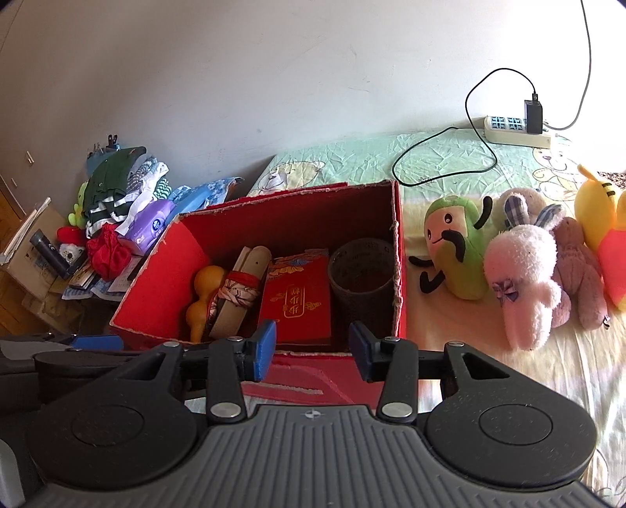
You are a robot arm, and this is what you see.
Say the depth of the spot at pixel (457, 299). 0.307 metres.
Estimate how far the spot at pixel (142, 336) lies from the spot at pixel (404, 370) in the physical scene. 0.251 metres.
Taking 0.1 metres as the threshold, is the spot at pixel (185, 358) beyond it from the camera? No.
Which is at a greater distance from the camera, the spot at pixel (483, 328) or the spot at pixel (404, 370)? The spot at pixel (483, 328).
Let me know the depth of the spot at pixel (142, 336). 0.234 metres.
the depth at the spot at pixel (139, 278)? 0.303 metres.
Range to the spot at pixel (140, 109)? 0.729 metres.
